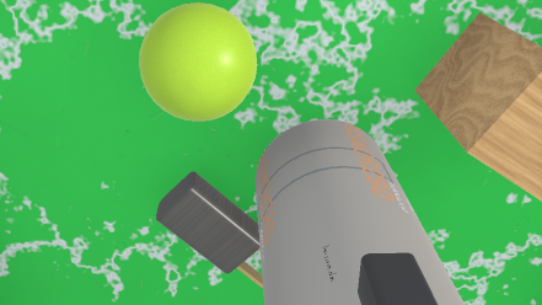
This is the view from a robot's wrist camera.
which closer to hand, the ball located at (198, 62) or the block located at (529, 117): ball
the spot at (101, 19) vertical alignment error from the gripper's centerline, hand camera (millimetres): up by 22
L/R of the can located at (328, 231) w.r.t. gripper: right
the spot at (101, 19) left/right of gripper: left
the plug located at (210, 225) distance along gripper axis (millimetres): 100
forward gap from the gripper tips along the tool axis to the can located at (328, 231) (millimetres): 40
